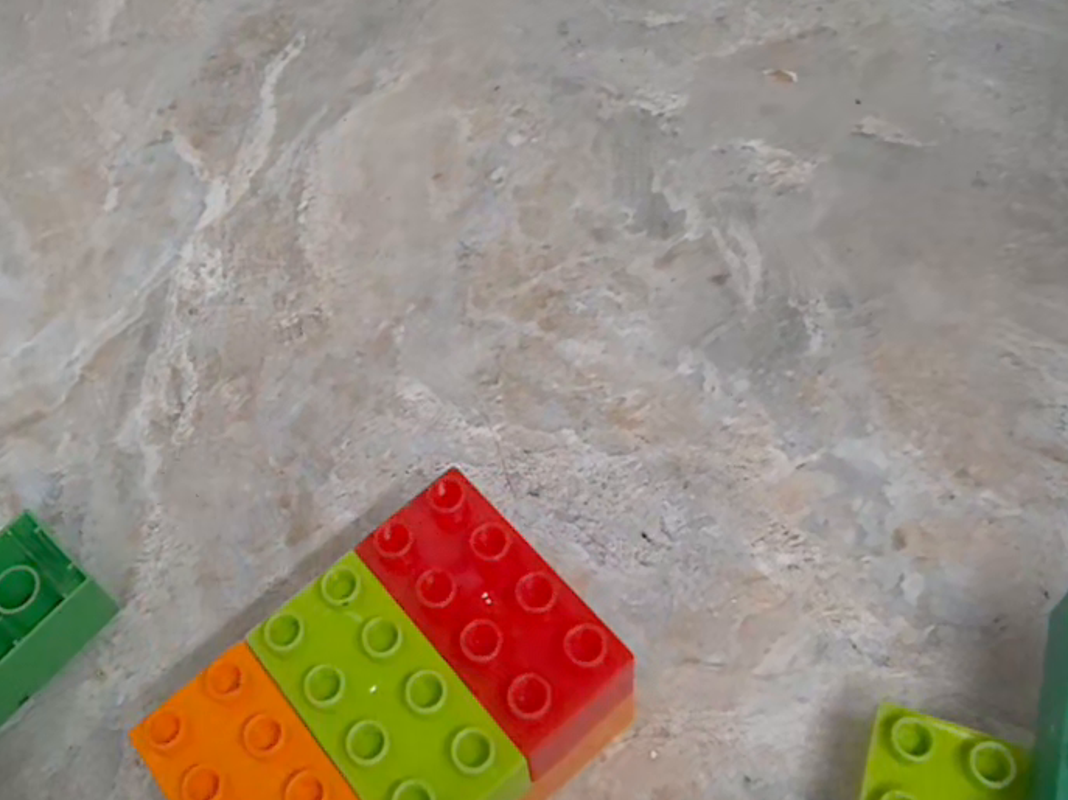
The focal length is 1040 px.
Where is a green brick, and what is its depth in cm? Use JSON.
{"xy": [401, 726], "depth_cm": 22.0}
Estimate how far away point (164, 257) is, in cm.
34.9
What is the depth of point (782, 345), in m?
0.299
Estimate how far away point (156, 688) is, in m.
0.273
